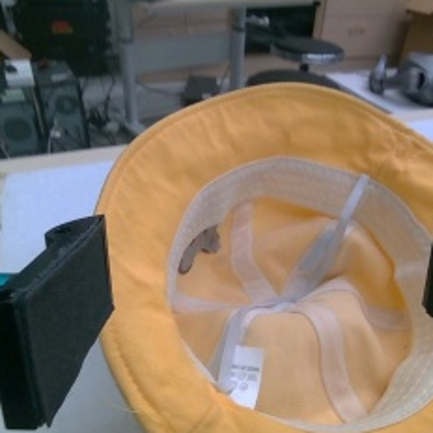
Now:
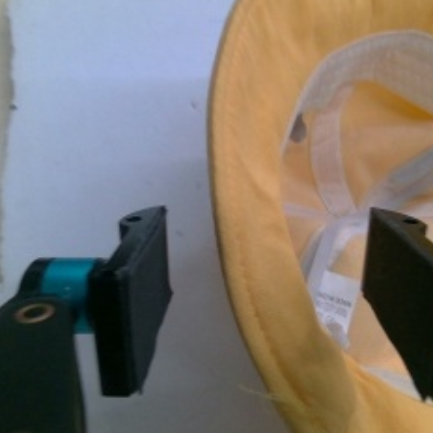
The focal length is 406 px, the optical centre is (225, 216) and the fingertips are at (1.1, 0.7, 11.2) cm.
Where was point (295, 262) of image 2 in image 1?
[171, 326]
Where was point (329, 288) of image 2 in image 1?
[240, 359]
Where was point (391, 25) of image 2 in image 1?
[255, 156]
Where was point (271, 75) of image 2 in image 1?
[149, 205]
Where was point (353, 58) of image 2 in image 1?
[232, 184]
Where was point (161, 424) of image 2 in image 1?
out of view
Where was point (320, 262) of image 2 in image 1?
[231, 340]
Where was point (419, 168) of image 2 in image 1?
[316, 254]
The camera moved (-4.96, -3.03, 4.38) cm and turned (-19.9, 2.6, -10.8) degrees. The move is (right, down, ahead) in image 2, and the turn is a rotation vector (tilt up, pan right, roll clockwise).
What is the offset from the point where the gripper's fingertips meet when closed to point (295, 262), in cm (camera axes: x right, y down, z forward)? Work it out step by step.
Same point in image 1: (171, 326)
Lens distortion: small
Without the rotation = (171, 326) rotated by (19.9, -2.6, 10.8) degrees = (148, 170)
Disparity in x = 148 - 295 = -147 px
Pixels from centre = 148 - 225 = -77 px
Depth = (focal length · move right - pixels from centre · move ahead) / disparity = (406 · (-4.96) - (-77) · 4.38) / (-147) = (-2013.76 - (-337.26)) / (-147) = -1676.5 / (-147) = 11.4 cm
Right of the camera = (x - centre x) · depth / focal length = (295 - 225) · 11.4 / 406 = 2.0 cm
Down from the camera = (y - centre y) · depth / focal length = (262 - 216) · 11.4 / 406 = 1.3 cm
Offset = (right, down, depth) - fingertips = (2.0, 1.3, 11.4) - (1.1, 0.7, 11.2) = (0.9, 0.6, 0.2) cm
If I closed now, would that point be between the fingertips? yes
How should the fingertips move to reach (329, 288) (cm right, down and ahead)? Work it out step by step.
Same point in image 1: (240, 359)
Lens distortion: small
Without the rotation = (240, 359) rotated by (19.9, -2.6, 10.8) degrees = (209, 212)
Disparity in x = 209 - 329 = -120 px
Pixels from centre = 209 - 225 = -16 px
Depth = (focal length · move right - pixels from centre · move ahead) / disparity = (406 · (-4.96) - (-16) · 4.38) / (-120) = (-2013.76 - (-70.08)) / (-120) = -1943.68 / (-120) = 16.2 cm
Right of the camera = (x - centre x) · depth / focal length = (329 - 225) · 16.2 / 406 = 4.1 cm
Down from the camera = (y - centre y) · depth / focal length = (288 - 216) · 16.2 / 406 = 2.9 cm
Offset = (right, down, depth) - fingertips = (4.1, 2.9, 16.2) - (1.1, 0.7, 11.2) = (3.0, 2.2, 5.0) cm
If I closed now, would that point be between the fingertips? no
